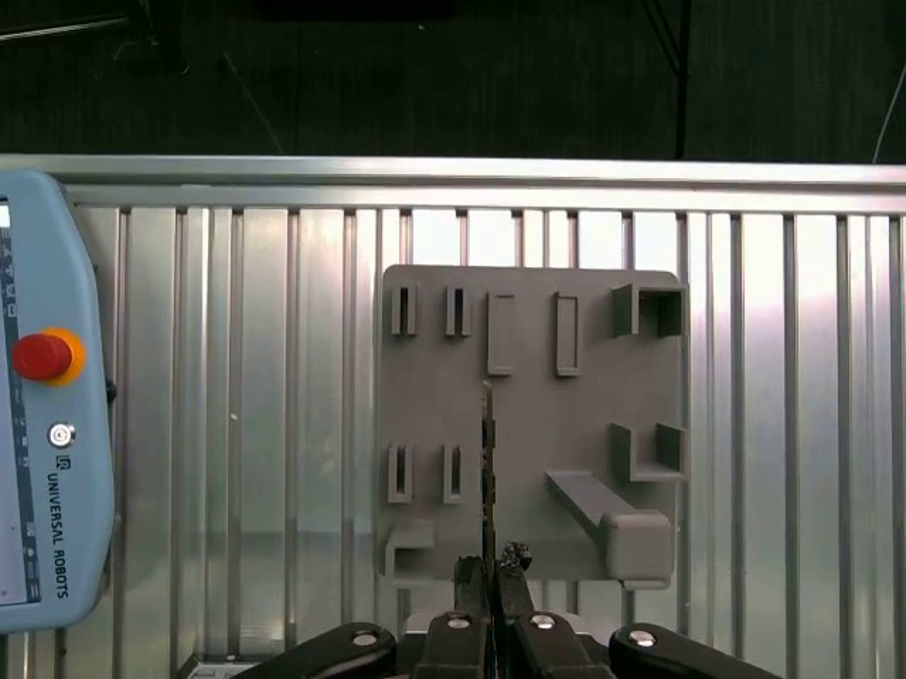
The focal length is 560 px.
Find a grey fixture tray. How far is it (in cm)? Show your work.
Location: (576, 350)
Opposite edges: (378, 425), (682, 429)
Size in the image = sqrt((682 - 378)**2 + (429 - 425)**2) = 304 px
True size ~ 20.2 cm
Depth = focal length * true size / size in the image = 560 * 20.2 / 304 = 37.2 cm
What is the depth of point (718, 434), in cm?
39.9
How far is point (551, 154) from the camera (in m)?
1.223
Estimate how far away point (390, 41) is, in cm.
122.2
